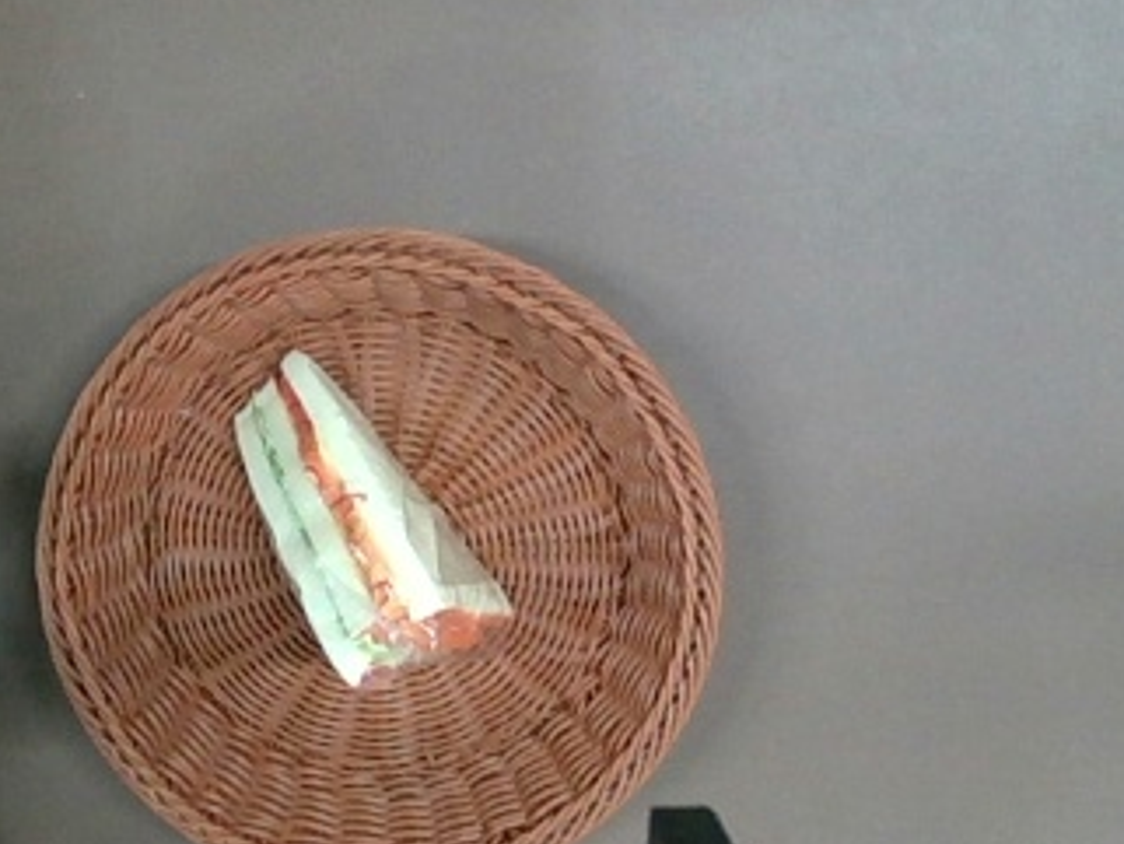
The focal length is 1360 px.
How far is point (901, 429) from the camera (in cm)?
61.5
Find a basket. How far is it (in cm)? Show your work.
Pixel: (155, 684)
Edges: (55, 656), (705, 470)
Size in the image = √((705 − 55)² + (656 − 470)²) = 676 px
Actual size ≈ 29.1 cm
Distance = focal length × actual size / size in the image = 1360 × 29.1 / 676 = 58.5 cm
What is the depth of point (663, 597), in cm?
59.3
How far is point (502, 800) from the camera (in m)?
0.61
